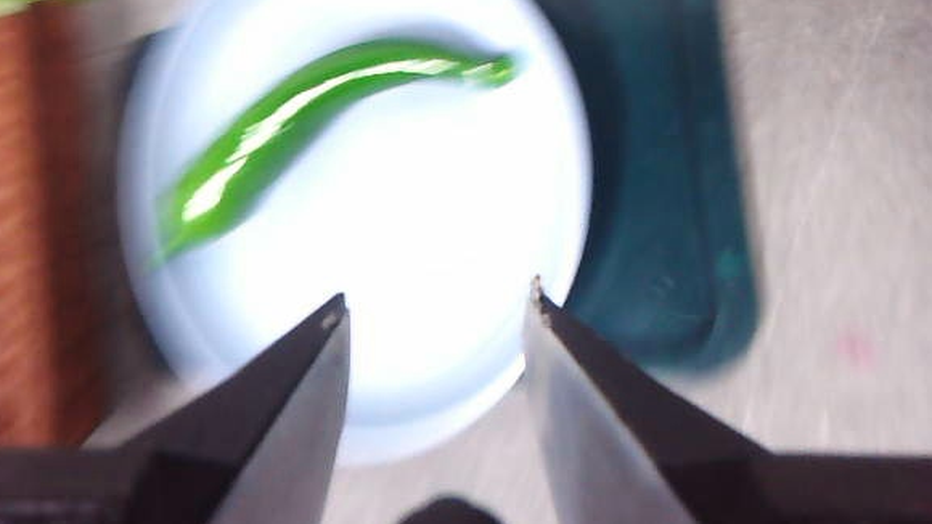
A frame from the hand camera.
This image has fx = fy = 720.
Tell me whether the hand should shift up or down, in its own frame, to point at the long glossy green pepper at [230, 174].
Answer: Down.
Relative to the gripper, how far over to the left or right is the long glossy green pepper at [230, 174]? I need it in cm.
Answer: Left 8.3cm.
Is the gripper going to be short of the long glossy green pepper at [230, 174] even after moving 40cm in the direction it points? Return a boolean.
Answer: False
